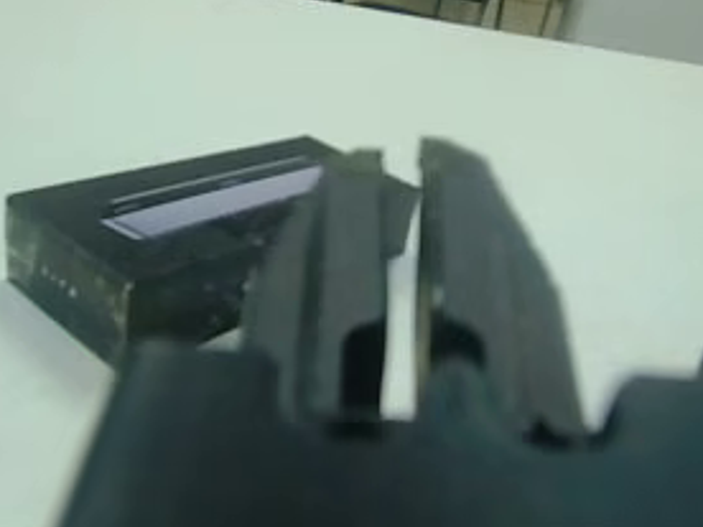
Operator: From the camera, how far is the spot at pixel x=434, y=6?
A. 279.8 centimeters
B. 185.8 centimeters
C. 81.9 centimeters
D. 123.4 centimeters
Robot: A.
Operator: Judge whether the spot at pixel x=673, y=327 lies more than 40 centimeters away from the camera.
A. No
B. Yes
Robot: A.
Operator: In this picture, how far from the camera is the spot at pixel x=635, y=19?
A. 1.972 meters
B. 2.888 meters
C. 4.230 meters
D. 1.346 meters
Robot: B.
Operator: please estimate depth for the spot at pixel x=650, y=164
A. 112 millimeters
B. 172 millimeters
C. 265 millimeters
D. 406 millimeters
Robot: D.
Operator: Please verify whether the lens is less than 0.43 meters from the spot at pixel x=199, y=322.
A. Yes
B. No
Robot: A.
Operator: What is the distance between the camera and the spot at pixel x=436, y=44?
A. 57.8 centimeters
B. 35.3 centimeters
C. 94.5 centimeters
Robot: A.
